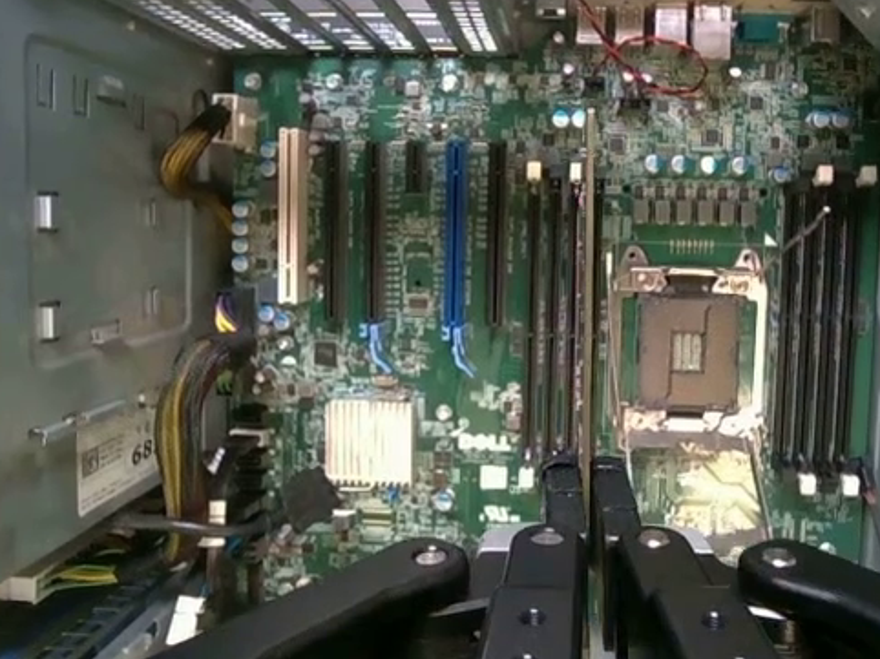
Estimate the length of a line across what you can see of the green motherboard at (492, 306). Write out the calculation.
Real size: about 30.8 cm
Edges: (256, 322), (876, 281)
Size in the image = sqrt((876 - 256)^2 + (322 - 281)^2) = 621 px
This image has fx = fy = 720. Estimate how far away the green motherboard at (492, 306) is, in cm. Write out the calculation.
Depth = focal length * real size / size in the image = 720 * 30.8 / 621 = 35.7 cm
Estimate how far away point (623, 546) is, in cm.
11.1
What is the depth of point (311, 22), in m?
0.305
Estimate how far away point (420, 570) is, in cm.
9.7
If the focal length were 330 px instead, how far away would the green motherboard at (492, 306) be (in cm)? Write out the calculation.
Depth = focal length * real size / size in the image = 330 * 30.8 / 621 = 16.4 cm
